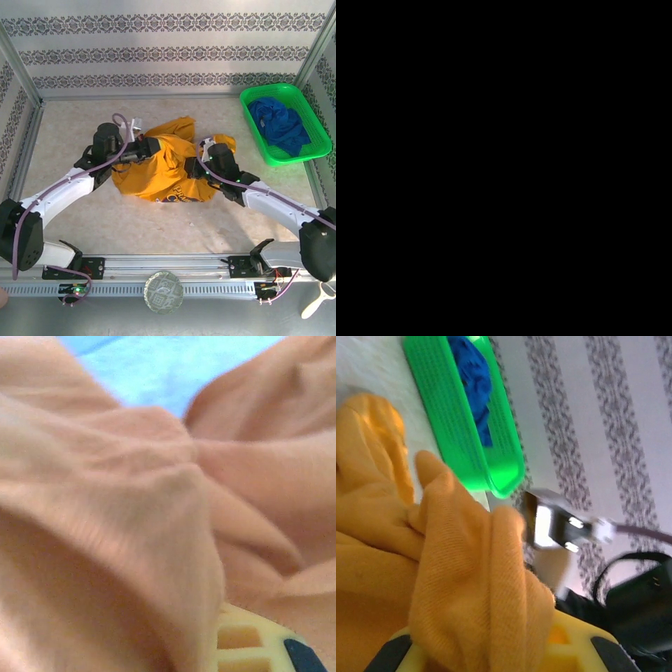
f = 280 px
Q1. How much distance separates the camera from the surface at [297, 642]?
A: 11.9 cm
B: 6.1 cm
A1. B

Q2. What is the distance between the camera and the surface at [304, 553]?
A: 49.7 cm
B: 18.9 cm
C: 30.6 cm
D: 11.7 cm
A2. B

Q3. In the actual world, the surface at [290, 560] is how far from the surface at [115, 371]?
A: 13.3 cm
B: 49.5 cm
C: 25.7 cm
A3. B

